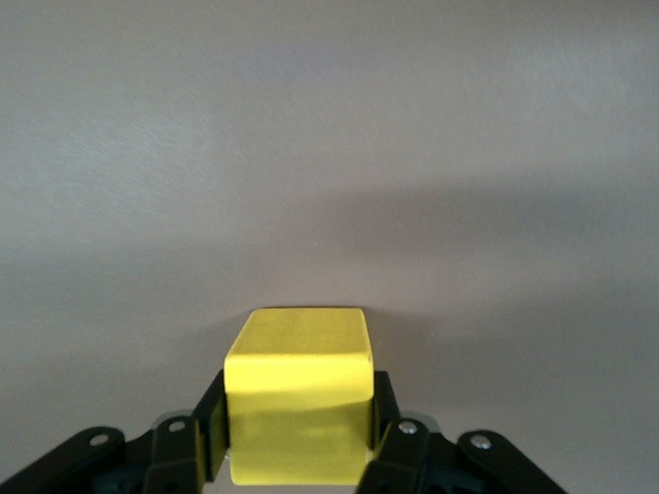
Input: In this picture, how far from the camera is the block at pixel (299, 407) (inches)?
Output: 5.2
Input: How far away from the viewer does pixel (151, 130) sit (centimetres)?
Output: 16.8
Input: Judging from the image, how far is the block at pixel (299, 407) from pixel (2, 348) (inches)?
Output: 6.1
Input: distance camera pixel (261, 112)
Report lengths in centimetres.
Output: 16.6
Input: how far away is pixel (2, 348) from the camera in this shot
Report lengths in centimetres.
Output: 18.7
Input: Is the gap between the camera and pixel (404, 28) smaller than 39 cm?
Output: yes
